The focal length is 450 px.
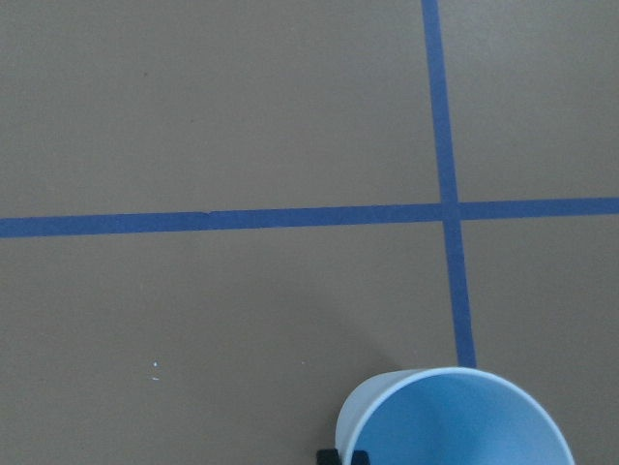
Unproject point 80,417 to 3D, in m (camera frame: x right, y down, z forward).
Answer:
(-0.111, 0.089, 0.217)

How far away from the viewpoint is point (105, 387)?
0.220 meters

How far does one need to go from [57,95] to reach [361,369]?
21.7cm

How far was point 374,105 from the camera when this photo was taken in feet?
0.841

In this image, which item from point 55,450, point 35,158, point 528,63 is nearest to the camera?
point 55,450

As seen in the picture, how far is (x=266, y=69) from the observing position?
25.4cm

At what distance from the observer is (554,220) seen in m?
0.256

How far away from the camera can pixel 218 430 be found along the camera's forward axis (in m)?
0.222

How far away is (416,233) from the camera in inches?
9.73

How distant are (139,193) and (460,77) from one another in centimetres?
19.4

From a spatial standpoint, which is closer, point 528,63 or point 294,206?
point 294,206

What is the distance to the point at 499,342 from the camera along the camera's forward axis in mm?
242

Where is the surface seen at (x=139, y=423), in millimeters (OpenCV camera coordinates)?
(-83, 93, 219)

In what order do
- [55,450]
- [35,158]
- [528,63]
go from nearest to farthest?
[55,450] → [35,158] → [528,63]

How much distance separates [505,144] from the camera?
0.260 m

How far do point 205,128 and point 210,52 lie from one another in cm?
4.5

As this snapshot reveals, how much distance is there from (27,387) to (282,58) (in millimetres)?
216

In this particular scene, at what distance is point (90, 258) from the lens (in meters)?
0.229

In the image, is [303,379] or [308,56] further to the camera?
[308,56]

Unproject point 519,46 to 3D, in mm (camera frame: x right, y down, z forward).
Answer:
(127, -114, 271)

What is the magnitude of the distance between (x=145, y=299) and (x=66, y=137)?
0.096 m

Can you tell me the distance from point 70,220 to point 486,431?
230mm
